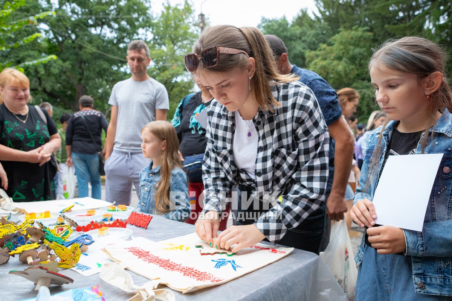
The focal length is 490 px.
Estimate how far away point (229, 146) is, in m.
1.348
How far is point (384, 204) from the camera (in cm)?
109.7
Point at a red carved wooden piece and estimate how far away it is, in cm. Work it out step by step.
Pixel: (102, 224)
Edges: (75, 228), (126, 222)
Size in pixels = √((126 − 75)² + (228 − 222)²) = 51 px
Real size ≈ 14.5 cm
Distance = focal length × real size / size in pixels = 490 × 14.5 / 51 = 139.3 cm
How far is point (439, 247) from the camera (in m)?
1.045
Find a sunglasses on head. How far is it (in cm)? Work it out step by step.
Pixel: (208, 57)
Edges: (185, 63), (244, 51)
Size in pixels = √((244 − 185)² + (63 − 51)²) = 60 px
Real size ≈ 14.5 cm
Distance = focal length × real size / size in pixels = 490 × 14.5 / 60 = 118.4 cm
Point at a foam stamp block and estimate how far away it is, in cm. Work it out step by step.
Pixel: (212, 249)
Edges: (194, 246), (235, 253)
Size in pixels = √((235 − 194)² + (253 − 246)²) = 42 px
Real size ≈ 9.6 cm
Distance = focal length × real size / size in pixels = 490 × 9.6 / 42 = 112.0 cm
